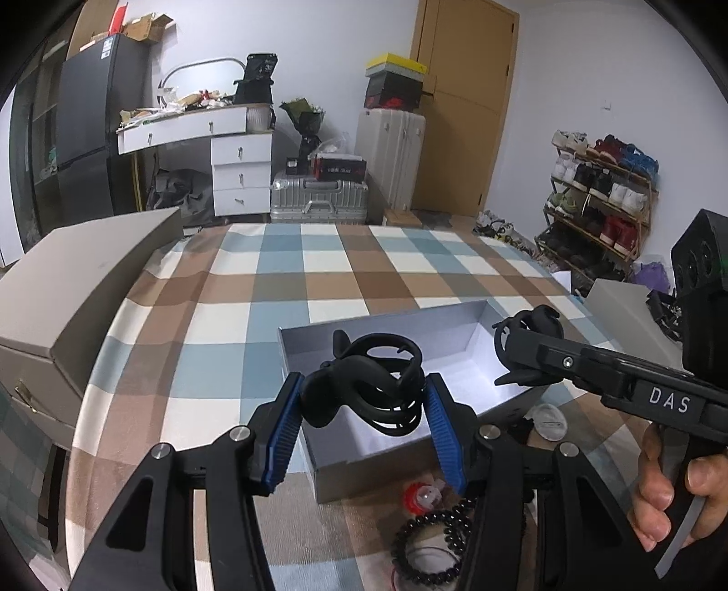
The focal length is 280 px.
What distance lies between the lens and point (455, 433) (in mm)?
73

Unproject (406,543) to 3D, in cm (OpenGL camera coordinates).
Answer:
(2.6, -14.2, -12.5)

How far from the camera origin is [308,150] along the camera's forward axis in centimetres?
152.0

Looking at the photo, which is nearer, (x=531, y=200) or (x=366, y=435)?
(x=366, y=435)

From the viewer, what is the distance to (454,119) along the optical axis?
1.700 metres

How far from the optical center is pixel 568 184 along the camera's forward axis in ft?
3.637

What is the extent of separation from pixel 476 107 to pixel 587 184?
1.195m

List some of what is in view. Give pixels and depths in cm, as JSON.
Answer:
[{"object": "open box", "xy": [455, 318], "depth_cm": 22.6}]

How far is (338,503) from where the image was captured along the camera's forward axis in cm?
14.4

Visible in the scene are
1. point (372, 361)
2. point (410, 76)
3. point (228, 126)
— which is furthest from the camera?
point (410, 76)

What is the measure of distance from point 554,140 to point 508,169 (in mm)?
749

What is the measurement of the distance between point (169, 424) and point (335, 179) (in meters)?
1.288

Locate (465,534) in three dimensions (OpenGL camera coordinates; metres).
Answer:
(0.062, -0.138, -0.123)

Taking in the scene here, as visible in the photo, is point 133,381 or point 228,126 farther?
point 228,126

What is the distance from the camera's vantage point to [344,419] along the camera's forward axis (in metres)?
0.195

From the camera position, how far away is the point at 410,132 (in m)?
1.302

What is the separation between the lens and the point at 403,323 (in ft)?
0.677

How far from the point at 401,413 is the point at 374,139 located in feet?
5.182
